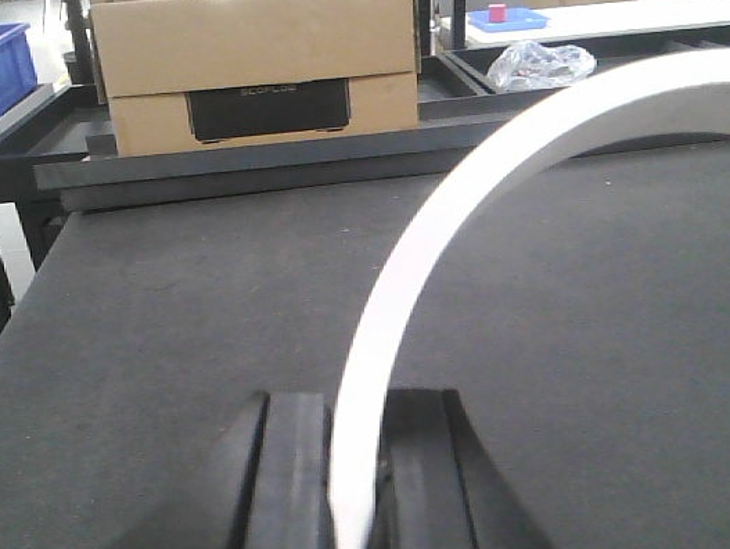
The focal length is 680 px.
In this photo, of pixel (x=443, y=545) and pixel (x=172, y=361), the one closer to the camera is pixel (x=443, y=545).
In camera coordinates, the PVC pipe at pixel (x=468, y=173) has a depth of 138 mm.
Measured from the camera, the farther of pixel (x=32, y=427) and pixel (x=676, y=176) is pixel (x=676, y=176).
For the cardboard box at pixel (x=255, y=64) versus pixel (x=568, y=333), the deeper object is the cardboard box at pixel (x=255, y=64).
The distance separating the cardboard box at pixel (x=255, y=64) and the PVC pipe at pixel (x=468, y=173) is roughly 917 mm.
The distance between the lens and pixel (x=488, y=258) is 847 mm.
